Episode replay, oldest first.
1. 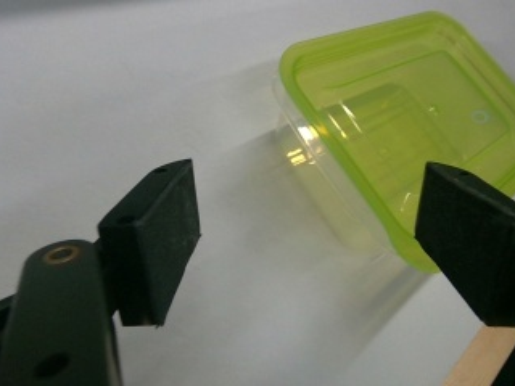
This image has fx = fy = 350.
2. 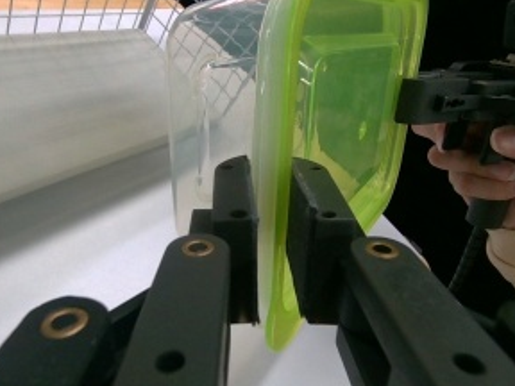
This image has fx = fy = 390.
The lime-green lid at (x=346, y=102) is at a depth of 8 inches.
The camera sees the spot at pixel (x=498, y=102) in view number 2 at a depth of 8 inches.
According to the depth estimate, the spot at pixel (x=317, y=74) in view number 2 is 7 inches from the camera.
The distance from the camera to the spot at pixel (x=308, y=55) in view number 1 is 6 inches.
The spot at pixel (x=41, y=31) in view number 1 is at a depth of 7 inches.
